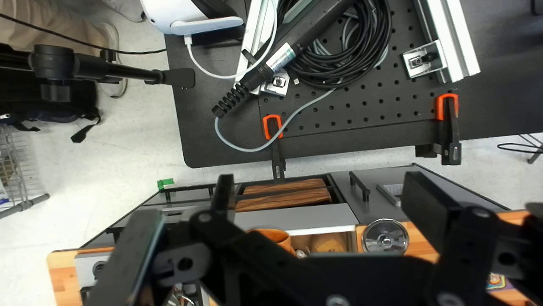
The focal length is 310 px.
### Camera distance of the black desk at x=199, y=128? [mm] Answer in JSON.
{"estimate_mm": 527}

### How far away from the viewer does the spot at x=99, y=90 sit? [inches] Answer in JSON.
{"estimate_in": 51.9}

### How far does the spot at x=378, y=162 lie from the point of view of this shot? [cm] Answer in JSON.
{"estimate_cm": 120.8}

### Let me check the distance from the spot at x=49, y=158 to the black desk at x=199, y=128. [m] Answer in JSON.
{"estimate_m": 1.215}

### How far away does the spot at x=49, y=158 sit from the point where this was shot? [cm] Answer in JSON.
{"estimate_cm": 138.1}

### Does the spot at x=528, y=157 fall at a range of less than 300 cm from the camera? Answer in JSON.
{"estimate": true}

